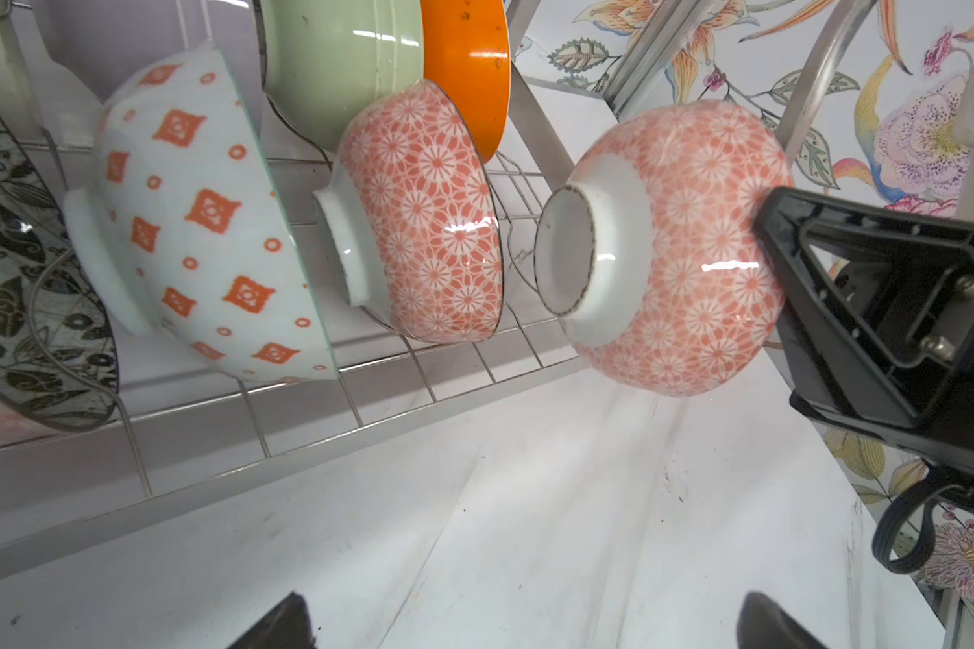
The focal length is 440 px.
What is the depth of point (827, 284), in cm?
14.1
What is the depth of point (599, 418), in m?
0.336
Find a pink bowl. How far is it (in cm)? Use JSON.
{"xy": [660, 289], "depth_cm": 15.0}
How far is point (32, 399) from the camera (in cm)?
14.6
